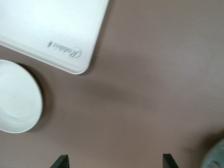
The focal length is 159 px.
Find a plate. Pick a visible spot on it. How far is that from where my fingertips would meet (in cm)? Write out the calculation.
Where the fingertips would meet: at (115, 157), depth: about 16.4 cm
Plate: at (14, 96), depth: about 43.5 cm
Ahead = object depth - fingertip depth = 43.5 - 16.4 = 27.1 cm
Right of the fingertips: about -29.9 cm
Down from the fingertips: about -6.7 cm
Total distance = sqrt(ahead^2 + right^2 + down^2) = sqrt(27.1^2 + (-29.9)^2 + (-6.7)^2) = 40.9 cm
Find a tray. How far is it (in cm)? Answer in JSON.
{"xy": [47, 29], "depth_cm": 37.9}
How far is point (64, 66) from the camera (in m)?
0.395
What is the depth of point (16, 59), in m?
0.412
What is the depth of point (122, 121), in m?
0.408
